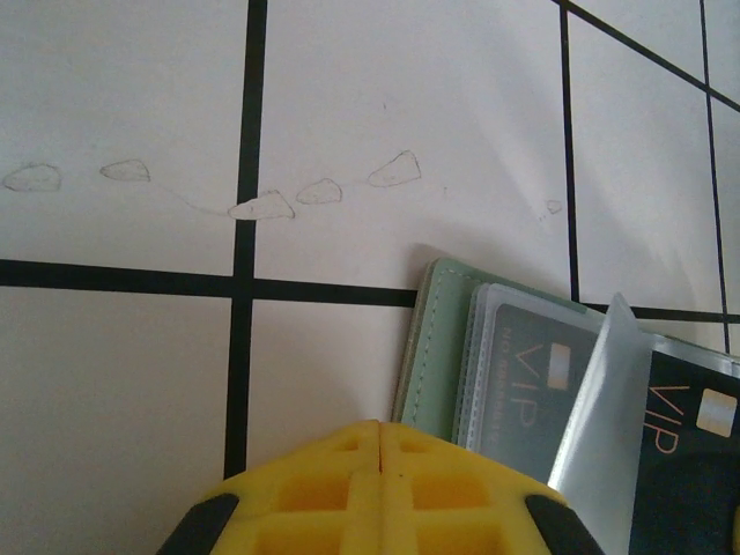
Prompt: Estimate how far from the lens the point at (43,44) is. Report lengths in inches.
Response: 2.8 in from the camera.

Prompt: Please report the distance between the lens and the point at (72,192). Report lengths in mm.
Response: Approximately 72 mm.

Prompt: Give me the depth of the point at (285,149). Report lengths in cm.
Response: 9.2 cm, roughly.

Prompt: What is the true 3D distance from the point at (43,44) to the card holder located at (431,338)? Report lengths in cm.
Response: Best guess: 8.7 cm.

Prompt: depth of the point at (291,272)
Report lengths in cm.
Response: The point at (291,272) sits about 9.1 cm away.

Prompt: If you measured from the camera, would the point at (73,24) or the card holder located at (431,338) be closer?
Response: The point at (73,24) is in front.

